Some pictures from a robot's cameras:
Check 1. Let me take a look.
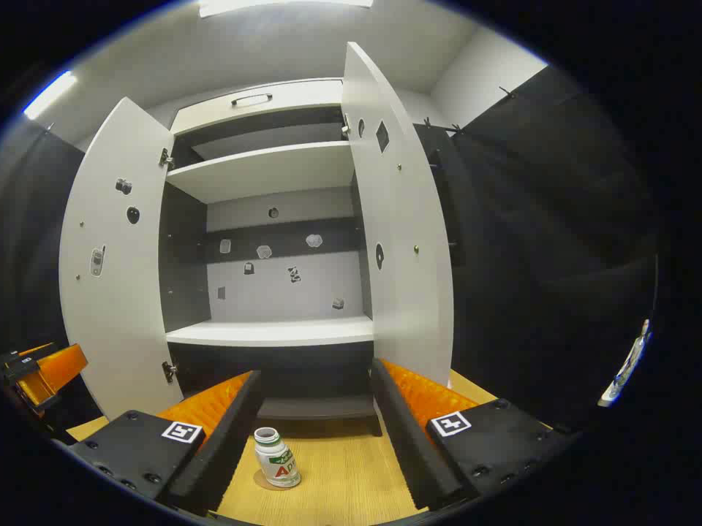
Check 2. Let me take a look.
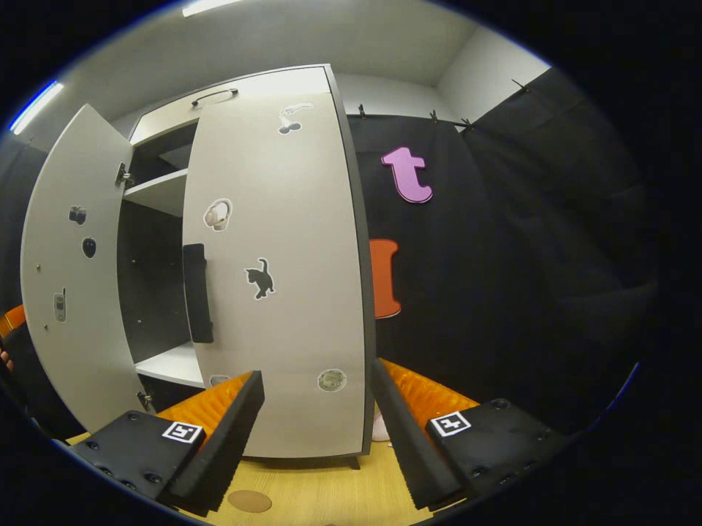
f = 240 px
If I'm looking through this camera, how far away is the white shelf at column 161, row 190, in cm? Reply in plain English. 35.1 centimetres or so.
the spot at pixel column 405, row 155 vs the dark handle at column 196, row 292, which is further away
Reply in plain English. The spot at pixel column 405, row 155 is more distant.
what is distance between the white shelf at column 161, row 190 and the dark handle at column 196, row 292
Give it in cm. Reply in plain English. It's about 31.3 centimetres.
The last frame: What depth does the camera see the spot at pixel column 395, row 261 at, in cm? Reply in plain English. That's 79.5 centimetres.
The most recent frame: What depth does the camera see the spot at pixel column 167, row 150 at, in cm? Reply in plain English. 39.4 centimetres or so.
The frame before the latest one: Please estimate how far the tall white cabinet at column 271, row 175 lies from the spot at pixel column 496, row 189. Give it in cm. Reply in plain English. Close to 96.2 centimetres.
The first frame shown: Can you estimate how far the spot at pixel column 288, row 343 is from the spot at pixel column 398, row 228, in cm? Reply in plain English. I get 33.0 centimetres.
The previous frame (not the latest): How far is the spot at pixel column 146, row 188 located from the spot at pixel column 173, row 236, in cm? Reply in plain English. Close to 17.5 centimetres.
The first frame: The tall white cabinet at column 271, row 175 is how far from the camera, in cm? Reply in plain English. Roughly 55.0 centimetres from the viewpoint.
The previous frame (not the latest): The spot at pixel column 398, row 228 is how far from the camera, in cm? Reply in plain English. Roughly 27.4 centimetres from the viewpoint.
